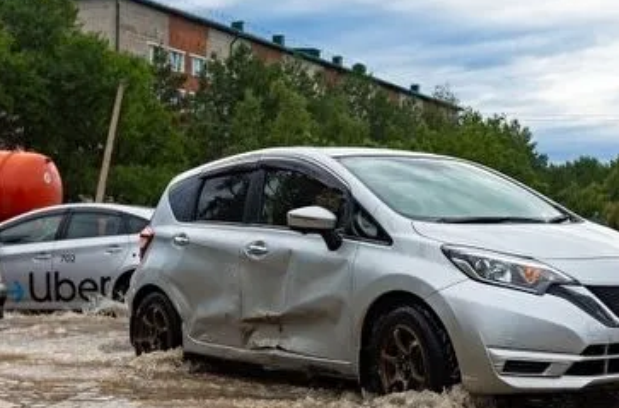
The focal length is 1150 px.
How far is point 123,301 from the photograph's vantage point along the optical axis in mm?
13699

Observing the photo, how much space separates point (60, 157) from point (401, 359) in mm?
47248

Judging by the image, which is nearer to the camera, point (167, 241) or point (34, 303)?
point (167, 241)

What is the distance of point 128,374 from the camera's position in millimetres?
8462

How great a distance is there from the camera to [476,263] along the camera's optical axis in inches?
246

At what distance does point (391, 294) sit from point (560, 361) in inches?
42.8

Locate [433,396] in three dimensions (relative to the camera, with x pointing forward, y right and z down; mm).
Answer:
(6240, 676, 1046)

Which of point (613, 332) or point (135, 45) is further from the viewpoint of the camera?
point (135, 45)

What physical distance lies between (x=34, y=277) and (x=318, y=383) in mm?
7475

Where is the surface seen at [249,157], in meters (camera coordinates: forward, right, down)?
(8.35, -0.43, -0.33)

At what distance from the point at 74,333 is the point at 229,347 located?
14.7ft

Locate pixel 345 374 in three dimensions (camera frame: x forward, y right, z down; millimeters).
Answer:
(6983, 217, 1034)

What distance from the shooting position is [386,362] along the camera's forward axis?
6.59 m

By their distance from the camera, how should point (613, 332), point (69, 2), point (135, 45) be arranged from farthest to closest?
1. point (135, 45)
2. point (69, 2)
3. point (613, 332)

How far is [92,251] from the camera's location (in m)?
14.0

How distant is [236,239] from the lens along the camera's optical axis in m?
7.97

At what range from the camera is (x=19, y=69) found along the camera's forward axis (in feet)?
161

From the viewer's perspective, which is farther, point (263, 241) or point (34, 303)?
point (34, 303)

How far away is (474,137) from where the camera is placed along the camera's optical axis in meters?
67.0

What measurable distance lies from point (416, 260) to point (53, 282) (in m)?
8.70

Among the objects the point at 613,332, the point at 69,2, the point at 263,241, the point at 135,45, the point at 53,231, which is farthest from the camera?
the point at 135,45

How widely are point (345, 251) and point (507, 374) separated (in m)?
1.42

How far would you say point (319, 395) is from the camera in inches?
290
